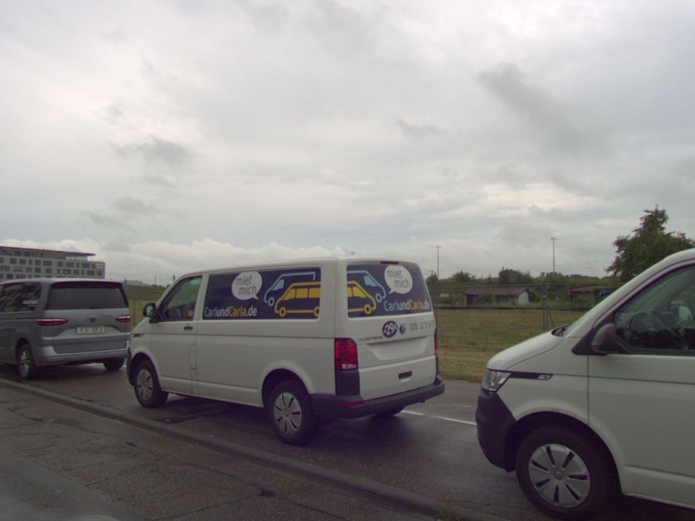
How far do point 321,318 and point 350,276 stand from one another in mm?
507

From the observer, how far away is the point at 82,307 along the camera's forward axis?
35.2 feet

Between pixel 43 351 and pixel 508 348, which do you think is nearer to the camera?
pixel 508 348

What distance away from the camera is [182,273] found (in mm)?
7580

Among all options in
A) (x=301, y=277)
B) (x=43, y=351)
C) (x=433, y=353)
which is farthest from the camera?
(x=43, y=351)

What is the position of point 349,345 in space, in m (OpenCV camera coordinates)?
(0.02, 0.82, 5.55)

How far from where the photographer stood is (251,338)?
633cm

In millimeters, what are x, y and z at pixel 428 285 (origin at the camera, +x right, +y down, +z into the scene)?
(967, 292, 6794)

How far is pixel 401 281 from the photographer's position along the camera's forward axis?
6.30 meters

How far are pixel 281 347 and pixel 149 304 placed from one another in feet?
8.49

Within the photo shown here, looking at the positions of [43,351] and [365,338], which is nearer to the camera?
[365,338]

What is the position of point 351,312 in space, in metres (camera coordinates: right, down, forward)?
(0.04, 0.51, 5.63)

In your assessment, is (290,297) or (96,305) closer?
(290,297)

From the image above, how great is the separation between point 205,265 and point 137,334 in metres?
1.58

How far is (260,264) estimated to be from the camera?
649cm

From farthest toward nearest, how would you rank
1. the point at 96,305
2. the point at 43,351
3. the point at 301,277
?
the point at 96,305 > the point at 43,351 > the point at 301,277

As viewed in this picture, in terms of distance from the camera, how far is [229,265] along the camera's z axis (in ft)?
22.7

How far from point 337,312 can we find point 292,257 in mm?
918

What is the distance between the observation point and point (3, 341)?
11.1m

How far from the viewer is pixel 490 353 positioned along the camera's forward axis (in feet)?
15.4

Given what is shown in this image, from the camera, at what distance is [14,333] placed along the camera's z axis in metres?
10.6

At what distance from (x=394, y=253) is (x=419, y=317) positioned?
771 millimetres

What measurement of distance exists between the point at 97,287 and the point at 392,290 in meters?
7.32
